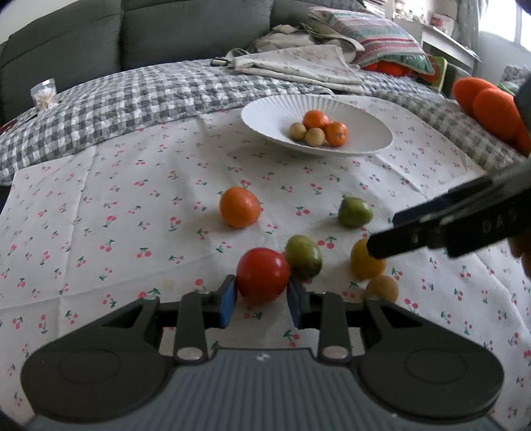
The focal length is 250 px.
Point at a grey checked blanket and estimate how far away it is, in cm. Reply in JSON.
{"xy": [133, 103], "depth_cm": 36.1}
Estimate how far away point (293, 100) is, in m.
0.38
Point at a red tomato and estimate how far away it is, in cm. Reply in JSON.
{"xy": [263, 279], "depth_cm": 13.4}
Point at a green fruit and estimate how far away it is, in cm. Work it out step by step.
Pixel: (304, 256)
Edges: (295, 235), (312, 279)
Apparent size = √((312 − 295)² + (279 − 235)²) = 47 px
True size ≈ 3.5 cm
Distance = focal length × true size ÷ apparent size = 250 × 3.5 ÷ 47 = 18.6 cm
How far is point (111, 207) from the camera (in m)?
0.24
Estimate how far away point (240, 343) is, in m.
0.15
